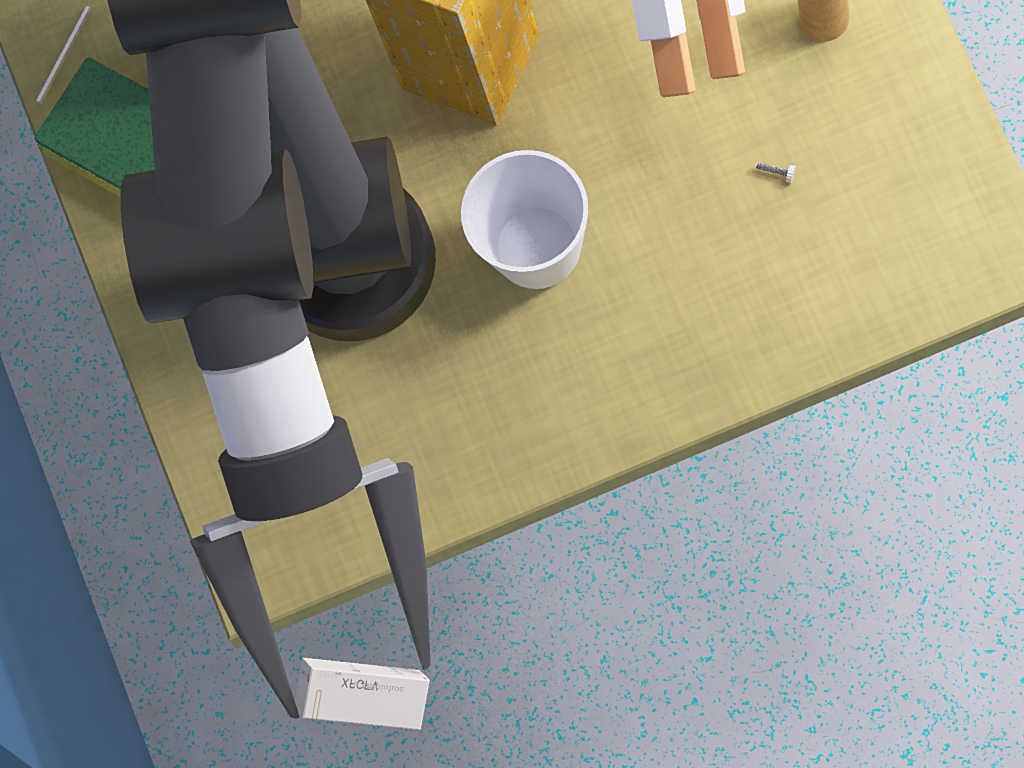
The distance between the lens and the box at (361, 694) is 2.2 m.
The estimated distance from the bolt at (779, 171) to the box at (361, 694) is 0.5 m.
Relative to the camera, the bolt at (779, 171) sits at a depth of 2.5 m.
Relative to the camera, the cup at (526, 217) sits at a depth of 2.5 m.
